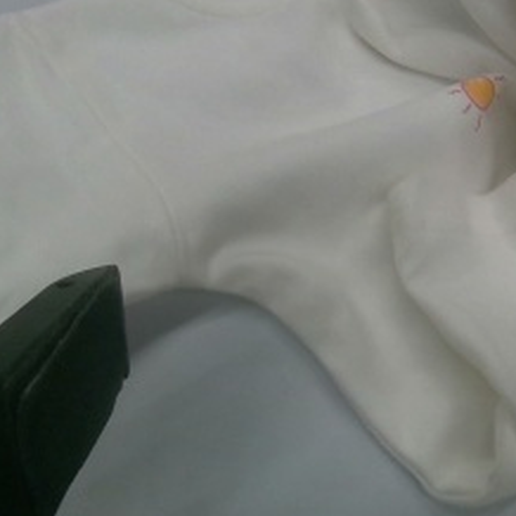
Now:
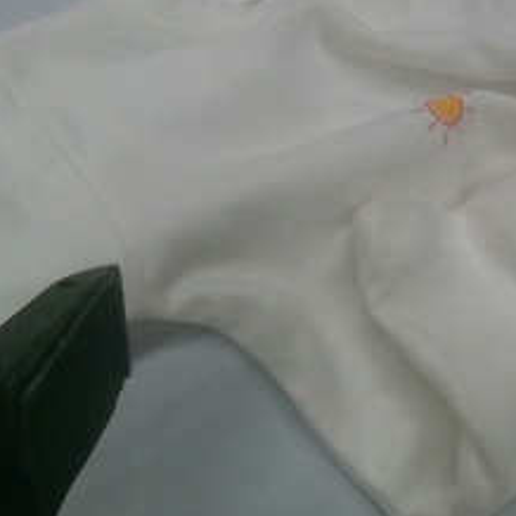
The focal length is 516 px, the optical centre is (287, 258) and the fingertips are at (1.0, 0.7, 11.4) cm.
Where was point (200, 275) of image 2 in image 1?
[240, 247]
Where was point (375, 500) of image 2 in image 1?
[411, 472]
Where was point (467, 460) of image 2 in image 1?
[504, 433]
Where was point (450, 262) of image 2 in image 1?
[482, 243]
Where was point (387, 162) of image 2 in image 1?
[421, 142]
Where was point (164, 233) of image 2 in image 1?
[205, 203]
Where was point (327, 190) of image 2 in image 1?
[363, 168]
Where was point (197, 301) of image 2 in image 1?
[237, 272]
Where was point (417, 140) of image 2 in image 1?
[452, 122]
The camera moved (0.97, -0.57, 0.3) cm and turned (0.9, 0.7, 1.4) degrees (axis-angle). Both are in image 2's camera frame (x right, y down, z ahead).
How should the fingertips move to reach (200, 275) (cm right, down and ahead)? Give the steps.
Same point in image 1: (240, 247)
Lens distortion: small
Corrected for the turn = (240, 247) rotated by (-0.9, -0.7, -1.4) degrees = (233, 256)
Parallax in x = 233 - 200 = 33 px
Pixels from centre = 233 - 287 = -54 px
Depth = (focal length * move right - pixels from centre * move ahead) / parallax = (516 * 0.97 - (-54) * 0.3) / 33 = (500.52 - (-16.2)) / 33 = 516.72 / 33 = 15.7 cm
Right of the camera = (x - centre x) * depth / focal length = (200 - 287) * 15.7 / 516 = -2.6 cm
Down from the camera = (y - centre y) * depth / focal length = (275 - 258) * 15.7 / 516 = 0.5 cm
From the fingertips = (right, down, depth) - fingertips = (-2.6, 0.5, 15.7) - (1.0, 0.7, 11.4) = (-3.6, -0.2, 4.3) cm
Is that point where the fingertips would close? no
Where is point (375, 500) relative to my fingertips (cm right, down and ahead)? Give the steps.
Same point in image 1: (411, 472)
Lens distortion: small
Corrected for the turn = (411, 472) rotated by (-0.9, -0.7, -1.4) degrees = (410, 478)
Parallax in x = 410 - 375 = 35 px
Pixels from centre = 410 - 287 = 123 px
Depth = (focal length * move right - pixels from centre * move ahead) / parallax = (516 * 0.97 - 123 * 0.3) / 35 = (500.52 - 36.9) / 35 = 463.62 / 35 = 13.2 cm
Right of the camera = (x - centre x) * depth / focal length = (375 - 287) * 13.2 / 516 = 2.3 cm
Down from the camera = (y - centre y) * depth / focal length = (500 - 258) * 13.2 / 516 = 6.2 cm
From the fingertips = (right, down, depth) - fingertips = (2.3, 6.2, 13.2) - (1.0, 0.7, 11.4) = (1.3, 5.5, 1.8) cm
Is that point where the fingertips would close? no
